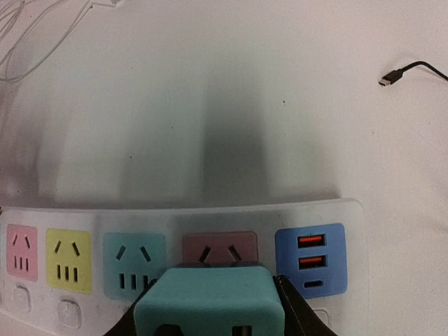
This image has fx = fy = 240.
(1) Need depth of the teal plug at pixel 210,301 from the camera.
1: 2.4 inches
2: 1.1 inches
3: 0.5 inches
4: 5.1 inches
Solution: 1
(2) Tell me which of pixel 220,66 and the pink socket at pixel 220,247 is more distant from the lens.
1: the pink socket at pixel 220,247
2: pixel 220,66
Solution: 2
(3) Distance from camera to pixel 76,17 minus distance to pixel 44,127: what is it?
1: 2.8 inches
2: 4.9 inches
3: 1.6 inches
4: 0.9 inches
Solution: 3
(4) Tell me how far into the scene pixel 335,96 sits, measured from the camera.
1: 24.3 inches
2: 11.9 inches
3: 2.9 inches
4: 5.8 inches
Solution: 4
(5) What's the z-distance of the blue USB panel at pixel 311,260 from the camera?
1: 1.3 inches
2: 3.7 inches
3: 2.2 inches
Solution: 2
